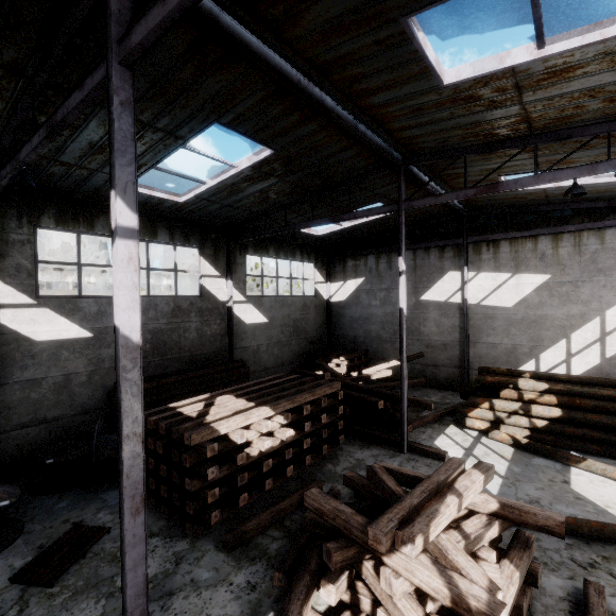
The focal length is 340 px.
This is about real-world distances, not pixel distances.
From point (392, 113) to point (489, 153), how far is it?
3061 mm

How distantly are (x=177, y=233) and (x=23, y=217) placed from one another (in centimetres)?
475

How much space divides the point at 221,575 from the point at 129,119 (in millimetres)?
6915

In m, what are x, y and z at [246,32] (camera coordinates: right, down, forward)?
(-0.94, -4.23, 5.20)

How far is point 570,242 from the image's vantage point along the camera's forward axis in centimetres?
1402

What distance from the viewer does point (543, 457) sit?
9.89m

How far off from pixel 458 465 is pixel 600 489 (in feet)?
18.0

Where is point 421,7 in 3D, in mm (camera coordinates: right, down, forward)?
(1508, -4011, 4585)

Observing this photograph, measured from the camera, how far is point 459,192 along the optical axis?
911cm

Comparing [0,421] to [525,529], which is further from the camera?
[0,421]

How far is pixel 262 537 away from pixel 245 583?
3.54 feet

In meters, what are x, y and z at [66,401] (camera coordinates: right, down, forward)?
(-7.31, 2.85, 10.10)

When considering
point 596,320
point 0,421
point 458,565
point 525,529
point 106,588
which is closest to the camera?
point 458,565

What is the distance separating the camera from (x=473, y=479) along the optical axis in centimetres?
520

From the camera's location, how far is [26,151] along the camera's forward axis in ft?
19.5

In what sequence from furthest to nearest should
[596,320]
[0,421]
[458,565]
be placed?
1. [596,320]
2. [0,421]
3. [458,565]

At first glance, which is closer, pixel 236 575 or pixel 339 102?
pixel 236 575

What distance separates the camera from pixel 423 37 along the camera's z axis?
5354 mm

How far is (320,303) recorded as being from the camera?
20616mm

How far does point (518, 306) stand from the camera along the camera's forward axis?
15.2m

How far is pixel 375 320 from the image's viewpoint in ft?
63.5

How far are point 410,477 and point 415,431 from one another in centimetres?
655

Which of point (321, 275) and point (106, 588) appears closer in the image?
point (106, 588)
